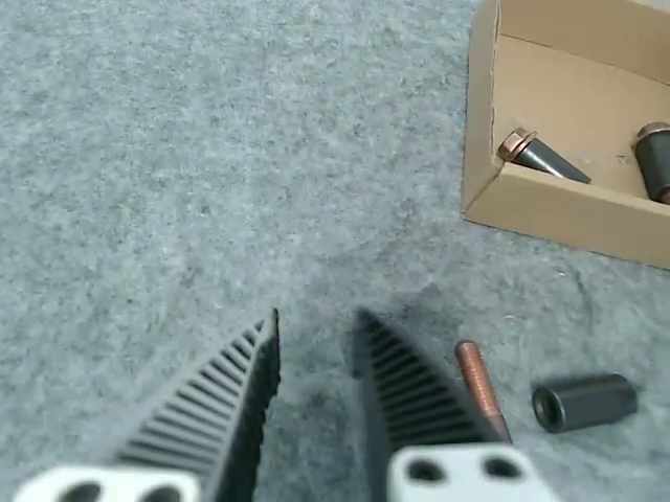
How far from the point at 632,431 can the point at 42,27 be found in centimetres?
34.0

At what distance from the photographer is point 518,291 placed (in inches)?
8.33

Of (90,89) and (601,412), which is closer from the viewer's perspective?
(601,412)

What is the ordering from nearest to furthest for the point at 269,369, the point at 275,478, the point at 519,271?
the point at 269,369 < the point at 275,478 < the point at 519,271

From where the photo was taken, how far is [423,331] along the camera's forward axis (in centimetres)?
19.4

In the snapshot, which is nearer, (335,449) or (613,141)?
(335,449)

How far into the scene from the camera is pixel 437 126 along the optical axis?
10.07 inches

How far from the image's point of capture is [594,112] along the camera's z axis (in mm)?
277

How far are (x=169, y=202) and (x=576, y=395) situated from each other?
0.599 feet

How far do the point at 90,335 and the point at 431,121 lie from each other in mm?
194

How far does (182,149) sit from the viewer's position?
0.733 ft

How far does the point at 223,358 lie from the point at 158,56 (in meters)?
0.21

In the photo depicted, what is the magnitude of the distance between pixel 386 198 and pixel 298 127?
5.9cm

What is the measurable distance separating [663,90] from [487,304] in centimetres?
21.2

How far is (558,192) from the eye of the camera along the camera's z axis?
0.20 metres

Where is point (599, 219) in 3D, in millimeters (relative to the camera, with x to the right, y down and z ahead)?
(115, -15, 206)

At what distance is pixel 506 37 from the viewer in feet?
0.96

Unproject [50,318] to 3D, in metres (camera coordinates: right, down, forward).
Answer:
(-0.105, 0.024, 0.175)

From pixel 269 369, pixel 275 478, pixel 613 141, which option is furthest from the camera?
pixel 613 141

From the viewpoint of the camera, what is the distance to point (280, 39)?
27.2cm

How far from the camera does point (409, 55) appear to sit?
0.28 metres

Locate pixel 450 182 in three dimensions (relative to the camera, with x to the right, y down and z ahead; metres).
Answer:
(0.059, -0.036, 0.238)
